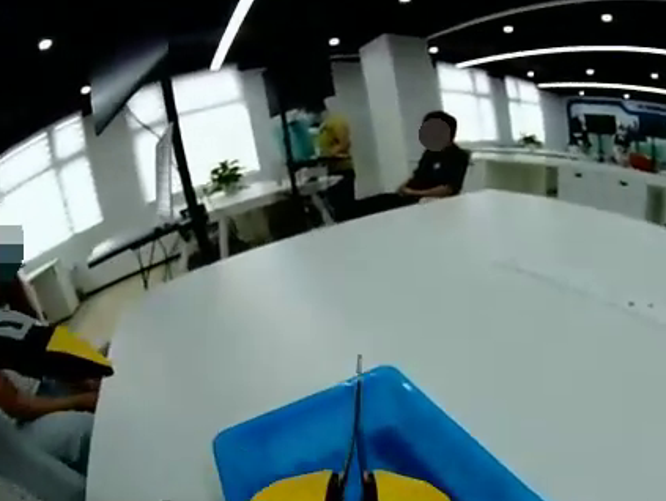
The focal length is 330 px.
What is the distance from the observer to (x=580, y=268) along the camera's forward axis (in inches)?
15.77

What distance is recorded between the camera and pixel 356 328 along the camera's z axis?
35.4 centimetres

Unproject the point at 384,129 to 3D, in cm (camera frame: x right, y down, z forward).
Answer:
(63.0, -154.7, 400.5)

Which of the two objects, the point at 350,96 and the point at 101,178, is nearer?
the point at 101,178

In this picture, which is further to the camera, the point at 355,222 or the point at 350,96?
the point at 350,96

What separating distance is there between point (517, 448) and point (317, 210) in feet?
8.040

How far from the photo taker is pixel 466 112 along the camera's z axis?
4879 millimetres

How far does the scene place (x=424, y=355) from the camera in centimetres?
28.8

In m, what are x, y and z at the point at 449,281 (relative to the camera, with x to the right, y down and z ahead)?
(0.157, 0.038, 0.429)

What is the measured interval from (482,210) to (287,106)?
131.6cm

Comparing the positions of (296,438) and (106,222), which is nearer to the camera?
(296,438)

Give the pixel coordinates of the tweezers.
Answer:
(356, 411)

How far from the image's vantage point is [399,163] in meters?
3.958

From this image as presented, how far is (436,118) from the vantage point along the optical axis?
1.950 metres

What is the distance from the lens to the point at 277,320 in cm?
40.6

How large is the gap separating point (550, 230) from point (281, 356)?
582 millimetres

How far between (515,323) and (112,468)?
417mm

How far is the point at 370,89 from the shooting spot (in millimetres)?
3979
